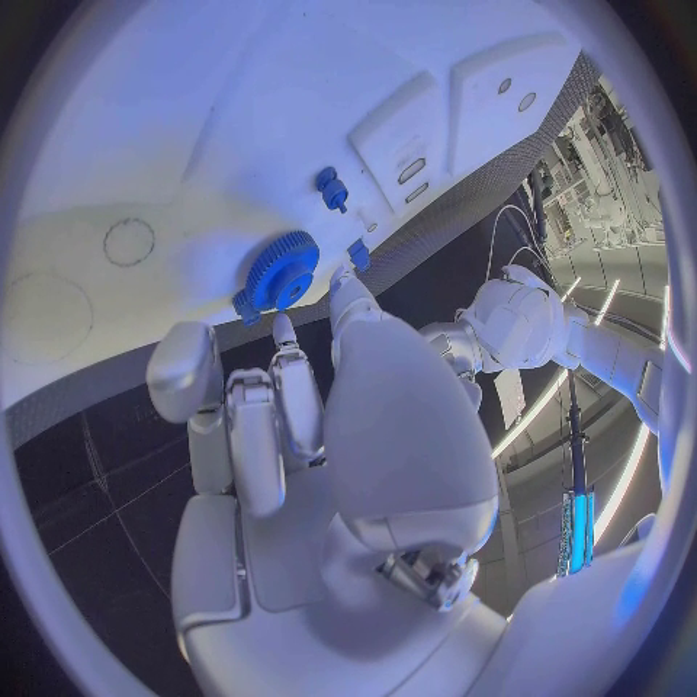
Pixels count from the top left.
Depth comparison of point column 243, row 198 and point column 278, row 244: the farther is point column 278, row 244.
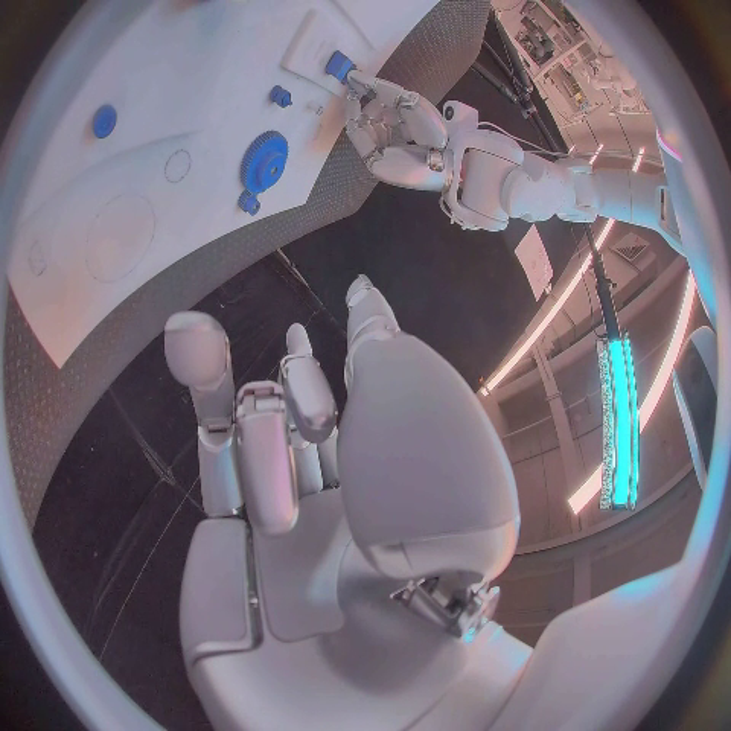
Depth comparison of point column 446, row 282 and point column 294, row 160: the farther is point column 446, row 282.
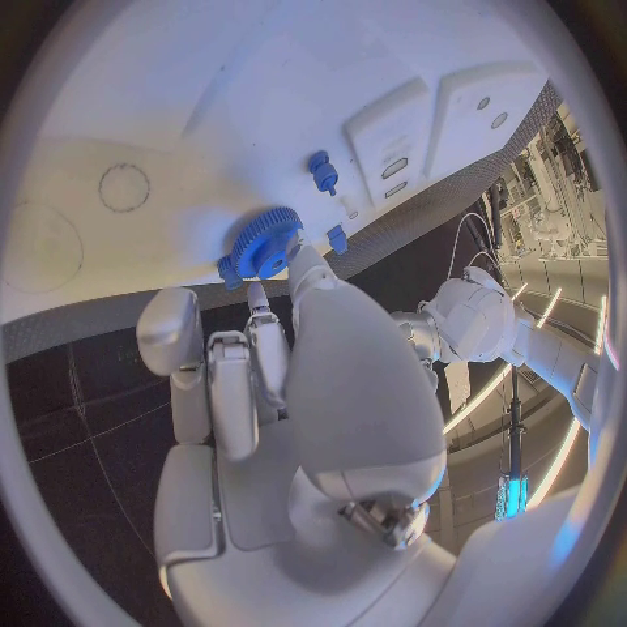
Depth comparison of point column 315, row 237 and point column 267, row 169: the farther is point column 315, row 237.
